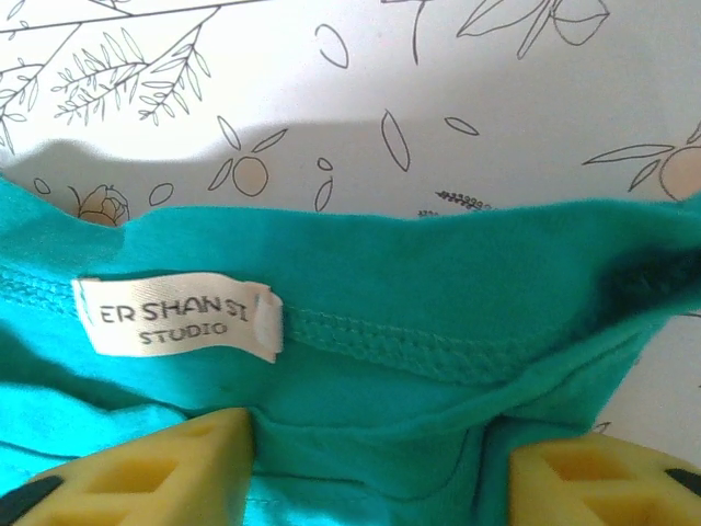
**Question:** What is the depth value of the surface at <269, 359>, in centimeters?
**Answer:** 8.7 cm

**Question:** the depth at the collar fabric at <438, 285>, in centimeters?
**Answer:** 7.8 cm

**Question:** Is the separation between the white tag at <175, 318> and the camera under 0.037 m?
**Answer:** no

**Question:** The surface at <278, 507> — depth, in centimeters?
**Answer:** 9.5 cm

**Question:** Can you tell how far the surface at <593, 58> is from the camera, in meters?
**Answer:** 0.078 m

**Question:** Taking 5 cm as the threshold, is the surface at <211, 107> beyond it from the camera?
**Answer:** yes

